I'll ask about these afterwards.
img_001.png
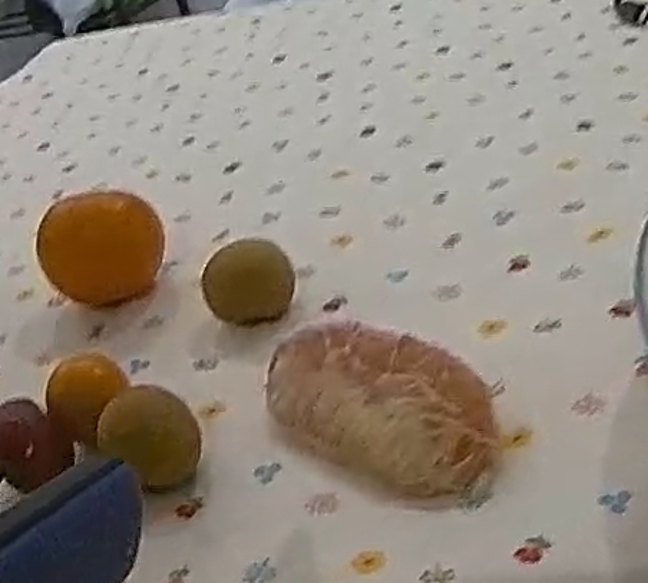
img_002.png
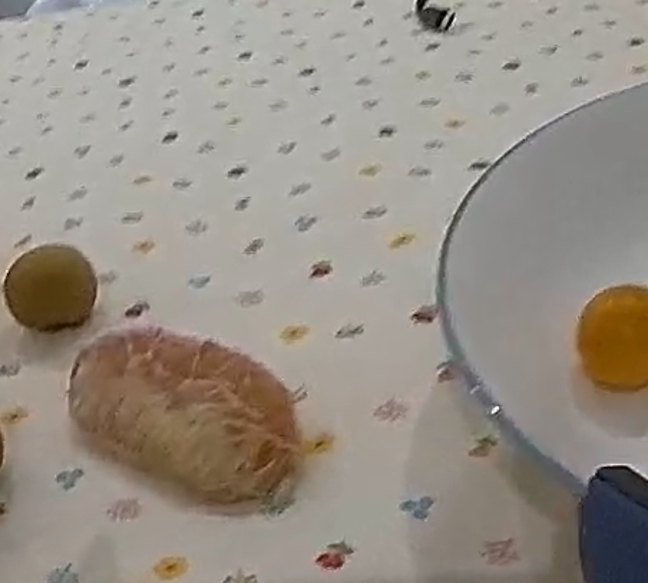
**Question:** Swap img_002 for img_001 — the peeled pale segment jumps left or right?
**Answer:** right

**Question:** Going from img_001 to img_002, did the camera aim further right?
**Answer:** yes

